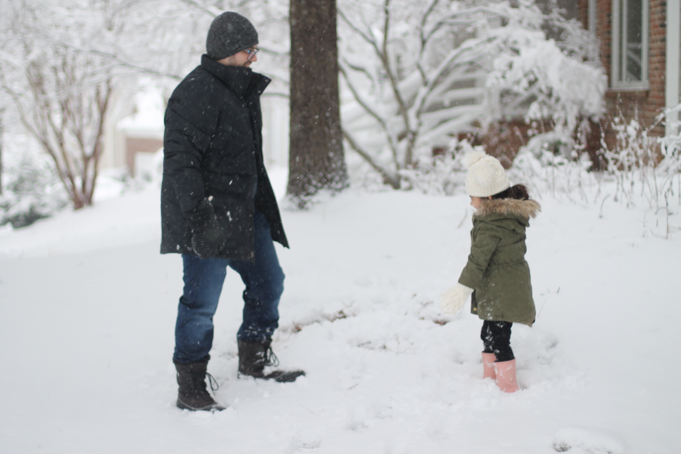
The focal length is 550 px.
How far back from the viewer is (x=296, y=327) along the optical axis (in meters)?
3.59

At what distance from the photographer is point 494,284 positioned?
2.57 meters

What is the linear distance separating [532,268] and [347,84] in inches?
245

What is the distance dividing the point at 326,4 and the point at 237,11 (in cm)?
324

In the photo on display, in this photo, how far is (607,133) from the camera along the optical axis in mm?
9156

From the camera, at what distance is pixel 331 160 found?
5.70 metres

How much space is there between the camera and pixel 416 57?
30.0 ft

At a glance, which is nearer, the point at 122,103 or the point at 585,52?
the point at 585,52

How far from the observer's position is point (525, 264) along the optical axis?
103 inches

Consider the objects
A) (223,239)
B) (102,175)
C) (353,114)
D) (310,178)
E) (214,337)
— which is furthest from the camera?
(102,175)

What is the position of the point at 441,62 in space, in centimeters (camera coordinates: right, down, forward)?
(202, -332, 1098)

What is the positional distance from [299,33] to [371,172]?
12.9 feet

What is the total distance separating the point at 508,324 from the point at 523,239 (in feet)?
1.37

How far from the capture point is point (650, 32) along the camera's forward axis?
8141 millimetres

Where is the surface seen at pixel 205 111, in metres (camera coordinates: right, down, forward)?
(-0.62, -0.53, 2.52)

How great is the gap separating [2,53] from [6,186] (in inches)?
352

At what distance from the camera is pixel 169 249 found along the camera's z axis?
252 centimetres

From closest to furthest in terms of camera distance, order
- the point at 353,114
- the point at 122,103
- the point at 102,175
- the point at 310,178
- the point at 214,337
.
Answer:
the point at 214,337 < the point at 310,178 < the point at 353,114 < the point at 122,103 < the point at 102,175

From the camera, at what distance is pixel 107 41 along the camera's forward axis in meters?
8.85

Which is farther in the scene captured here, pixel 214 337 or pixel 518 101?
pixel 518 101

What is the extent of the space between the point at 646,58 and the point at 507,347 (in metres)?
7.77

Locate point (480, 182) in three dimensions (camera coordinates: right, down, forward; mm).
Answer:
(658, -207, 2559)

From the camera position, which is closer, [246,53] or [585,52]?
[246,53]
